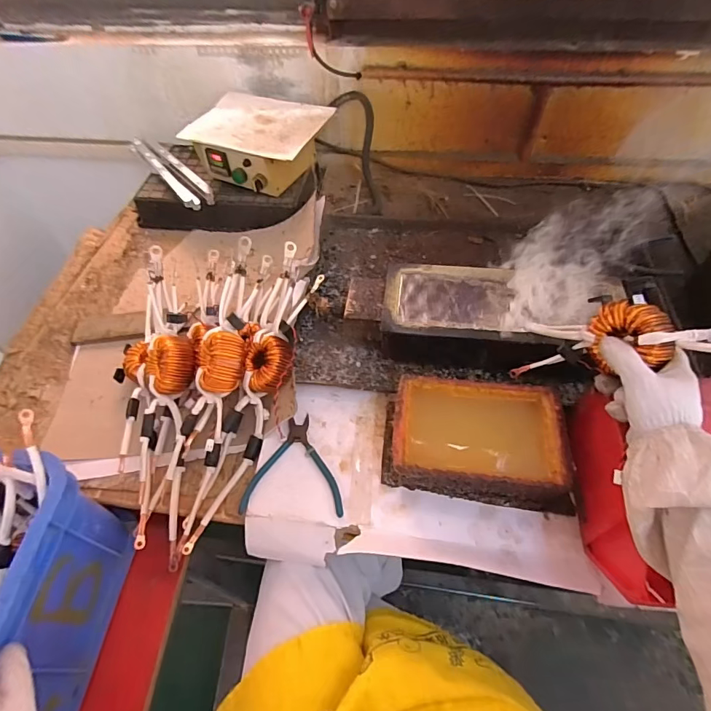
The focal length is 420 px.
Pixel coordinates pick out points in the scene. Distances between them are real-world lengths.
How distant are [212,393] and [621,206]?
0.597m

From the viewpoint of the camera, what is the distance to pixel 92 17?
0.880 meters

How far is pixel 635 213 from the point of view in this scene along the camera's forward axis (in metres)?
0.549

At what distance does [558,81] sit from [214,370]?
0.816 m

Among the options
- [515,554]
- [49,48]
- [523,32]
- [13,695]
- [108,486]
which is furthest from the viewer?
[49,48]

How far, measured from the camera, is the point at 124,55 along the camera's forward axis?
0.866 m

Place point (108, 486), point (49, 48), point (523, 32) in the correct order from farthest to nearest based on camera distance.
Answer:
1. point (49, 48)
2. point (523, 32)
3. point (108, 486)

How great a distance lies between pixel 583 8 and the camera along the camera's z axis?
0.721 meters

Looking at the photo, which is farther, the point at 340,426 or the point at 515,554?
the point at 340,426

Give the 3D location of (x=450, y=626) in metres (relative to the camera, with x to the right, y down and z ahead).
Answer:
(0.241, 0.688, 1.069)

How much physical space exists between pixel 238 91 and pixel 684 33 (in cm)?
83.8

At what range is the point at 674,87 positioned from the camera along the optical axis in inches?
31.77

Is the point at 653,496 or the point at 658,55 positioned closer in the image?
the point at 653,496

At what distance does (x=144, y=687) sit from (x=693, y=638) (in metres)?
0.552

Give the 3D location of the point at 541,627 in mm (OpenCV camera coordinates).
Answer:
(467, 683, 1059)

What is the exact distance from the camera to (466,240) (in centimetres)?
79.0

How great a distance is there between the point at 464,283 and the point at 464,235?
0.212 m

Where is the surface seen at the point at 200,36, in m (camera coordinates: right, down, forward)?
(-0.319, -0.658, 0.869)

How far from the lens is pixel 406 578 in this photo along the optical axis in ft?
3.498

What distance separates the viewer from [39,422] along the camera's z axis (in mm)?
620

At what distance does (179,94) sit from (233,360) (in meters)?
0.732

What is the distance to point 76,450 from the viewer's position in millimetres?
596

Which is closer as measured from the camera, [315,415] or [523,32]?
[315,415]
